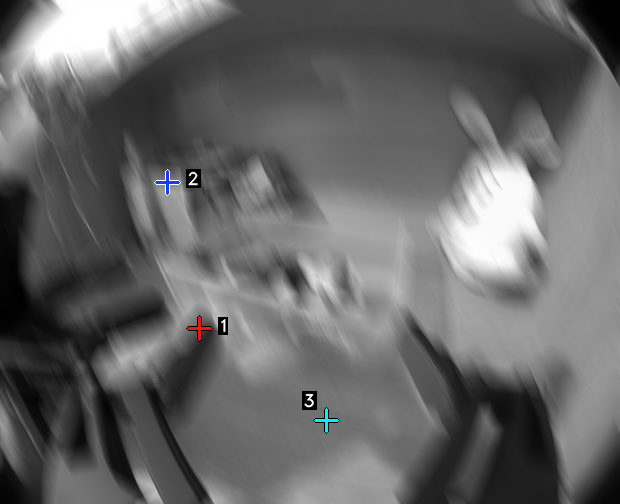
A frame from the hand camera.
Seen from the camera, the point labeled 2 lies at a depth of 345 millimetres.
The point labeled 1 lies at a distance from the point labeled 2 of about 350 millimetres.
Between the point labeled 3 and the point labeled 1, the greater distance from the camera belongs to the point labeled 3.
